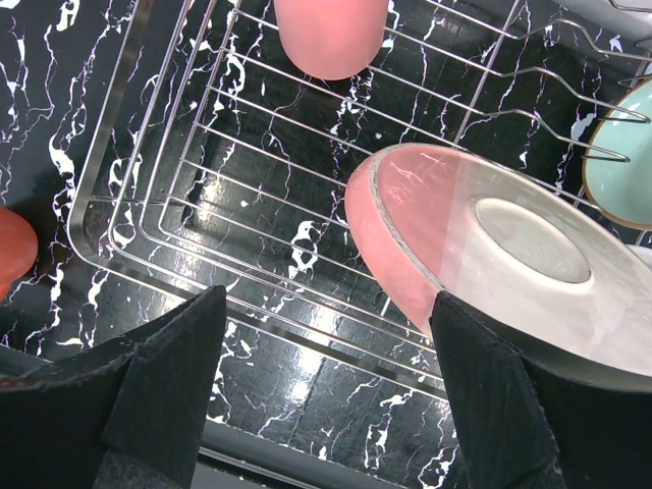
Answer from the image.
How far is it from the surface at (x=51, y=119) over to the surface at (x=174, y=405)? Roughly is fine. approx. 33 cm
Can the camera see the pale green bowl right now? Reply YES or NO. YES
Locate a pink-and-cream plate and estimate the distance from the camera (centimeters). (x=489, y=246), 19 cm
